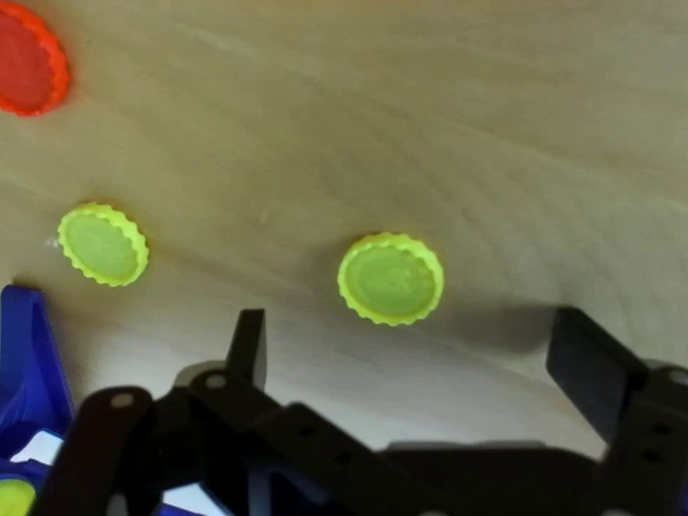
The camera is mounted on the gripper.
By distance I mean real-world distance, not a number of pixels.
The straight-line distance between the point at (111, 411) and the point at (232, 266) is 8.5 cm.
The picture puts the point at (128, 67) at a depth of 14.5 cm.
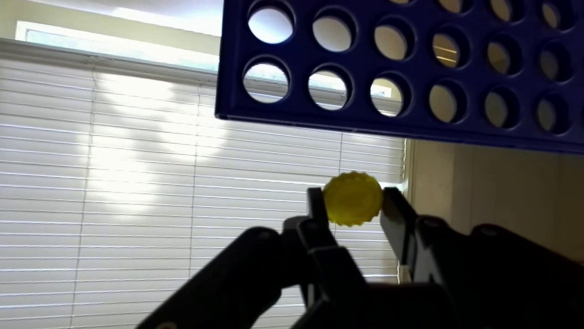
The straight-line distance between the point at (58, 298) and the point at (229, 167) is 39.6 cm.
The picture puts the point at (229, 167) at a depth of 72.8 cm.
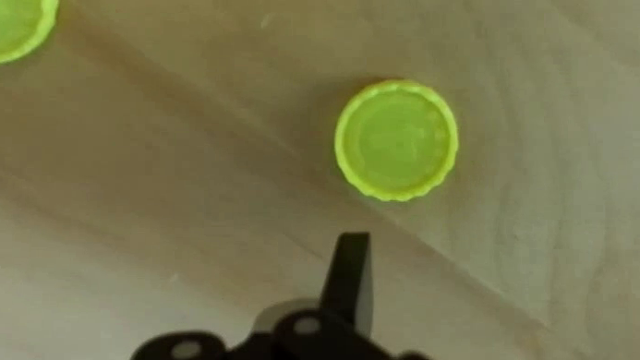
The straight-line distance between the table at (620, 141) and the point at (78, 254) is 15.0 cm.
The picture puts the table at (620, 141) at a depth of 17.8 cm.
